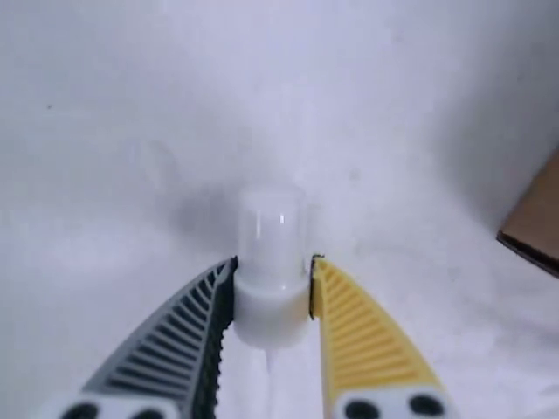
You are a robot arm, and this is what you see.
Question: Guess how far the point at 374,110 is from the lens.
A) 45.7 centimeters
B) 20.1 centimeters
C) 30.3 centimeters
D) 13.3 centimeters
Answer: D) 13.3 centimeters

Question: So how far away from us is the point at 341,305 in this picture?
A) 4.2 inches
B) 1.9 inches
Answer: A) 4.2 inches

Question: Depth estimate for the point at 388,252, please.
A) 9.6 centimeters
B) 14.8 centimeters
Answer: B) 14.8 centimeters

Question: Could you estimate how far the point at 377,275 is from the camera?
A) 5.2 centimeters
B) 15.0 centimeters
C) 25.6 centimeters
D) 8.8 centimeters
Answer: B) 15.0 centimeters

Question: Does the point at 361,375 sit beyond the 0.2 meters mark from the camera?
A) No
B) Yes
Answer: A) No

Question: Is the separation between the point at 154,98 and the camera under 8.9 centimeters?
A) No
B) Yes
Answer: A) No

